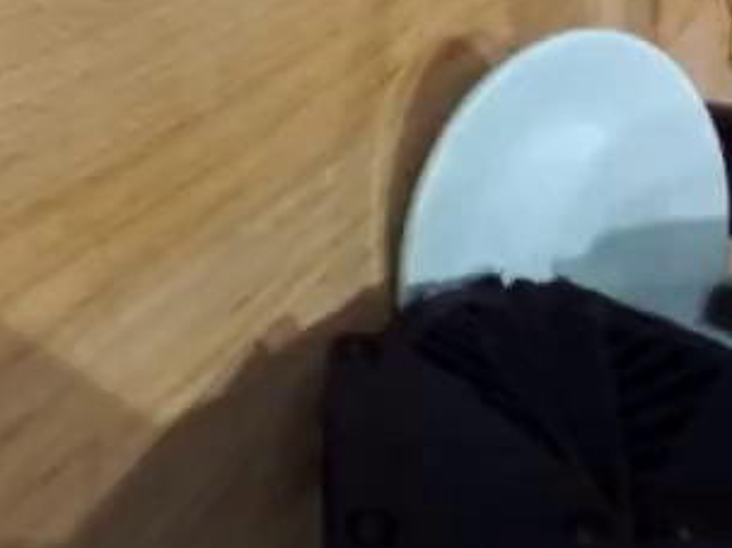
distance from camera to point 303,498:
6.7 in.
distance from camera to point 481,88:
7.6 in.
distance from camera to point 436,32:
8.1 in.
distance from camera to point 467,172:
7.7 in.
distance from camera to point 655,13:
14.2 in.
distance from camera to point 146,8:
5.1 in.
